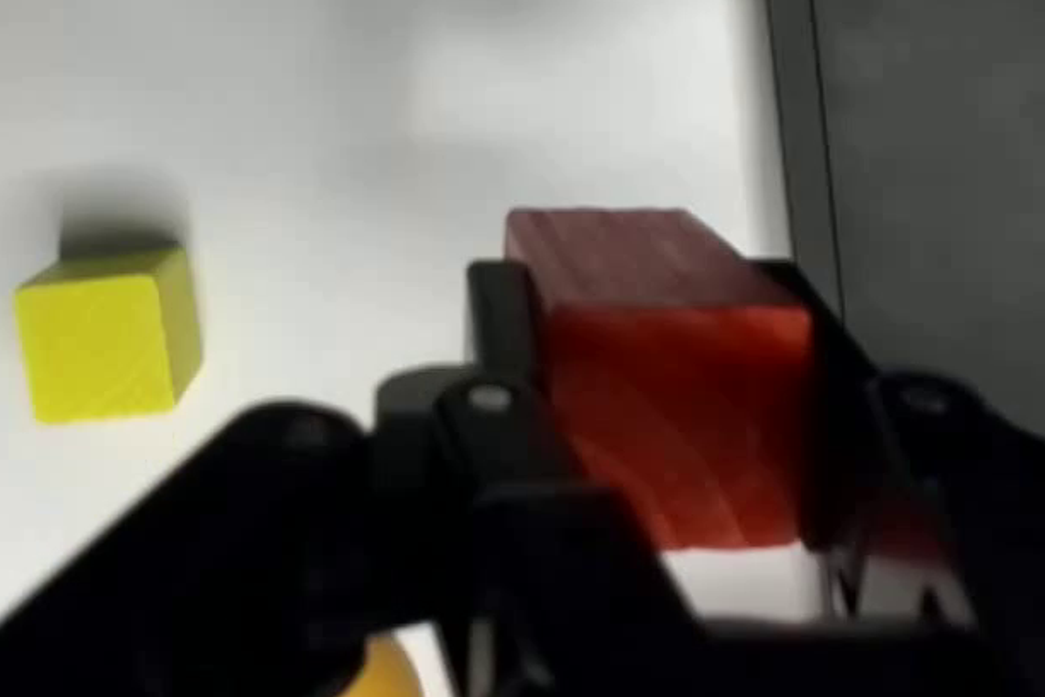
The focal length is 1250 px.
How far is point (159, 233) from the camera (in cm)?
27.6
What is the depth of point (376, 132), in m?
0.269
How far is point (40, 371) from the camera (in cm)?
25.4
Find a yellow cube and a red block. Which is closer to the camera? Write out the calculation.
Yellow cube: pixel (106, 308), depth ≈ 25.1 cm
Red block: pixel (675, 330), depth ≈ 14.0 cm
Depths: 14.0 < 25.1
Answer: red block
